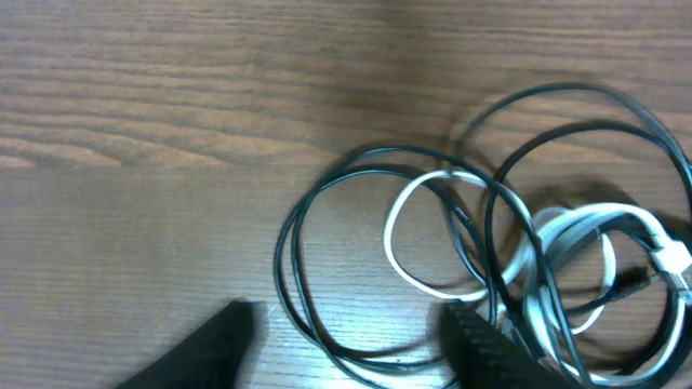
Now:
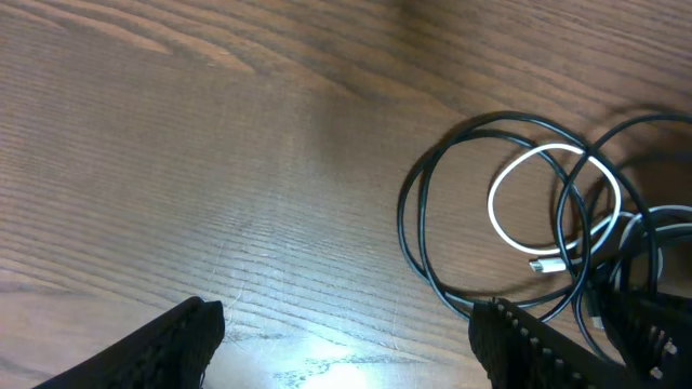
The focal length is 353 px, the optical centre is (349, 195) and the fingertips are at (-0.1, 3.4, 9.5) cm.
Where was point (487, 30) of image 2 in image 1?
[349, 63]
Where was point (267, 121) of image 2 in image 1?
[143, 210]
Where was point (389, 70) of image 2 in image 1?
[256, 129]
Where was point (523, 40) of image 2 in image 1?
[392, 63]
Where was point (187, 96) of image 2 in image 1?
[59, 204]
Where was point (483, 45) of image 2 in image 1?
[349, 79]
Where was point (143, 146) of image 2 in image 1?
[22, 265]
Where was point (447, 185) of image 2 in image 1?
[330, 234]
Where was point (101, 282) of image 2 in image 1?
out of view
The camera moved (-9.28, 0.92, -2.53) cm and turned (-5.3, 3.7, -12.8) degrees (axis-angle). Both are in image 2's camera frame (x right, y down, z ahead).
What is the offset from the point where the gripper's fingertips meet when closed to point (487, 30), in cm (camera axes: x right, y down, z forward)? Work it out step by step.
Match in image 1: (349, 63)
Lens distortion: small
Without the rotation = (349, 63) rotated by (5.3, -3.7, 12.8) degrees = (360, 26)
Parallax in x = 360 − 487 = -127 px
Pixels from centre = 360 − 349 = 11 px
Depth = (focal length × move right − pixels from centre × move ahead) ÷ parallax = (353 × (-9.28) − 11 × (-2.53)) ÷ (-127) = (-3275.84 − (-27.83)) ÷ (-127) = -3248.01 ÷ (-127) = 25.6 cm
Right of the camera ≈ 10.1 cm
Down from the camera ≈ -12.1 cm
From the fingertips = (right, down, depth) − fingertips = (10.1, -12.1, 25.6) − (-0.1, 3.4, 9.5) = (10.2, -15.5, 16.1) cm
Between the fingers? no
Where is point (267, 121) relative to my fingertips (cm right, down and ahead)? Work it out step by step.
Match in image 1: (143, 210)
Lens distortion: small
Without the rotation = (143, 210) rotated by (5.3, -3.7, 12.8) degrees = (116, 127)
Parallax in x = 116 − 267 = -151 px
Pixels from centre = 116 − 349 = -233 px
Depth = (focal length × move right − pixels from centre × move ahead) ÷ parallax = (353 × (-9.28) − (-233) × (-2.53)) ÷ (-151) = (-3275.84 − 589.49) ÷ (-151) = -3865.33 ÷ (-151) = 25.6 cm
Right of the camera = (x − centre x) × depth ÷ focal length = (267 − 349) × 25.6 ÷ 353 = -5.9 cm
Down from the camera = (y − centre y) × depth ÷ focal length = (121 − 195) × 25.6 ÷ 353 = -5.4 cm
From the fingertips = (right, down, depth) − fingertips = (-5.9, -5.4, 25.6) − (-0.1, 3.4, 9.5) = (-5.8, -8.8, 16.1) cm
Between the fingers? no
